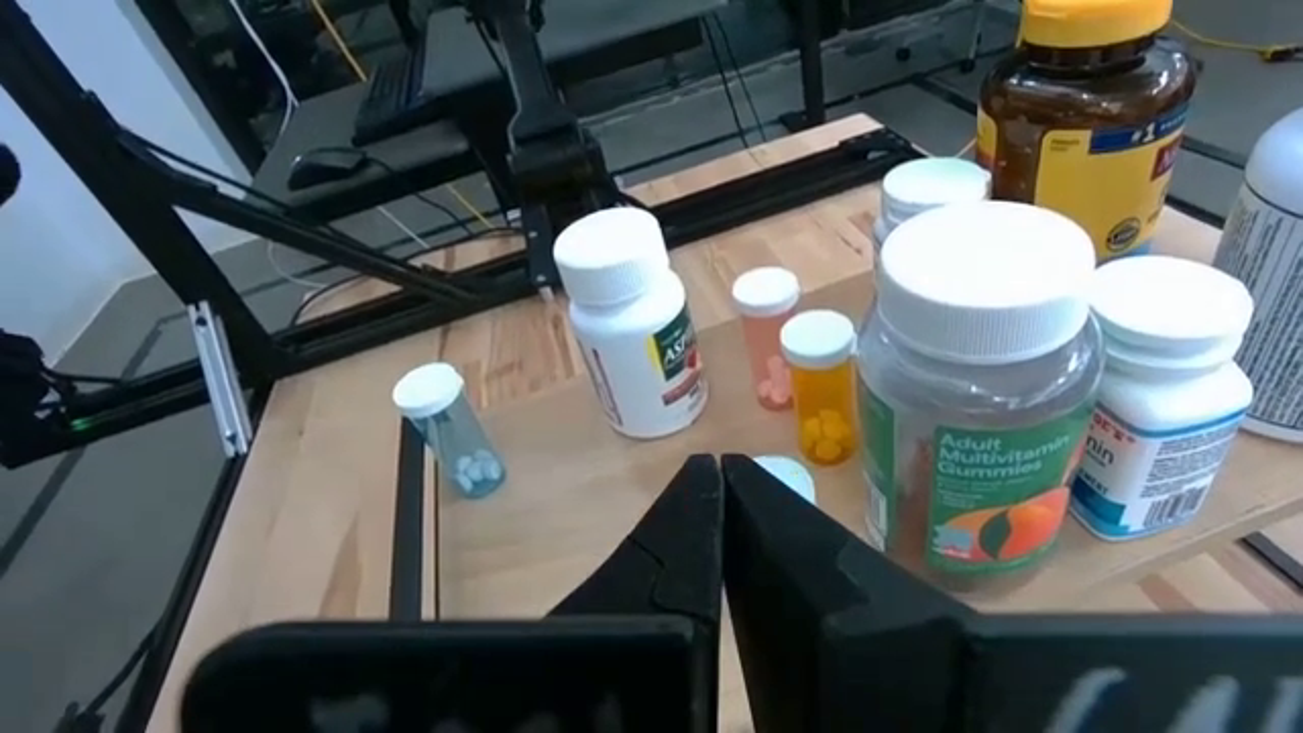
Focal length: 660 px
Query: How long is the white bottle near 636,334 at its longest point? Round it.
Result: Approximately 10 centimetres
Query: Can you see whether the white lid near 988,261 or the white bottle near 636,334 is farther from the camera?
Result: The white bottle
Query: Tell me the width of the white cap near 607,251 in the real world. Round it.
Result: Approximately 4 centimetres
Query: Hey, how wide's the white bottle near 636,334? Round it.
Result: Approximately 5 centimetres
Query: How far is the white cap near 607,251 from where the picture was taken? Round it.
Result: Approximately 25 centimetres
